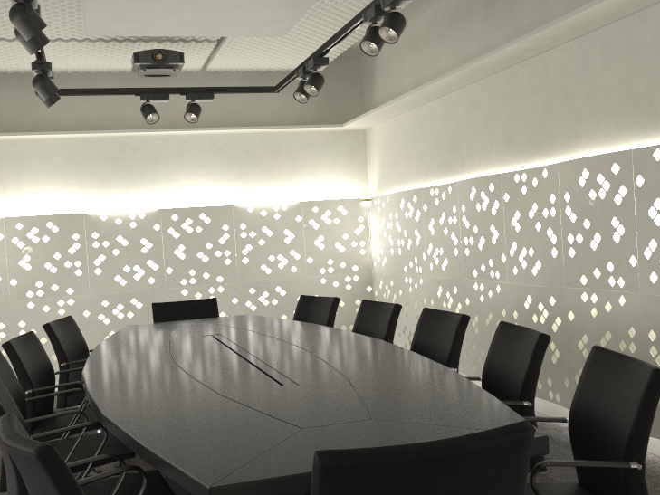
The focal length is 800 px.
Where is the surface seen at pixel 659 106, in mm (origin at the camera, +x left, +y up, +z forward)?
(-1443, 618, 3527)

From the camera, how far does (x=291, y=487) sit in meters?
1.56

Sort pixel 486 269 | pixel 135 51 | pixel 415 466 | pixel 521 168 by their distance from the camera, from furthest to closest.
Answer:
pixel 135 51 > pixel 486 269 > pixel 521 168 > pixel 415 466

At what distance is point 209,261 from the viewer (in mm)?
6648

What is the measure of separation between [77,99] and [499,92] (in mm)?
3468

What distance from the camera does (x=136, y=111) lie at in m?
6.61

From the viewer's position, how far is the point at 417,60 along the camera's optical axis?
5.98 meters

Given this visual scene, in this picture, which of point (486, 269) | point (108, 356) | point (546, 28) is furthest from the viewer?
point (486, 269)

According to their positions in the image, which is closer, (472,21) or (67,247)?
(472,21)

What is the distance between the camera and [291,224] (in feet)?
22.5

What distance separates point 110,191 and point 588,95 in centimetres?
399

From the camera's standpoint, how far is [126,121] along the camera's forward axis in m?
6.59

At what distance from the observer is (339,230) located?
696cm

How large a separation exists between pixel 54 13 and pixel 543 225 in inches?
119

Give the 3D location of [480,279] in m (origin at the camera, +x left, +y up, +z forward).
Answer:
(-0.96, -0.20, 5.14)

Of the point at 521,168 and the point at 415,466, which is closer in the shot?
the point at 415,466

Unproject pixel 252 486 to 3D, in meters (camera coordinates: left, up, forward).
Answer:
(0.15, -0.46, 1.53)

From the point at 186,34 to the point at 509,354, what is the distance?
7.53 feet

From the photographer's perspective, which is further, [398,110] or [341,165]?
[341,165]

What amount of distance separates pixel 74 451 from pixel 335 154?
457cm

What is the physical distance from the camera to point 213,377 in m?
2.73

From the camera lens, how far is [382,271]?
674cm

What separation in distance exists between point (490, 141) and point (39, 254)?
3565mm
